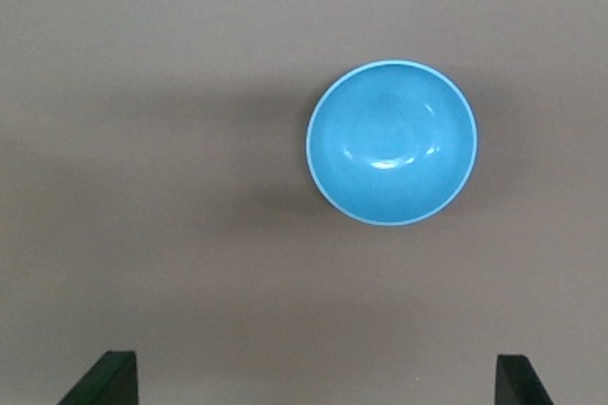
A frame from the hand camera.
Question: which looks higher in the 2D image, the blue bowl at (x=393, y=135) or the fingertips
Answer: the blue bowl at (x=393, y=135)

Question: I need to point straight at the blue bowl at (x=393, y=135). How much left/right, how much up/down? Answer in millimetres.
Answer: right: 40 mm, up: 33 mm

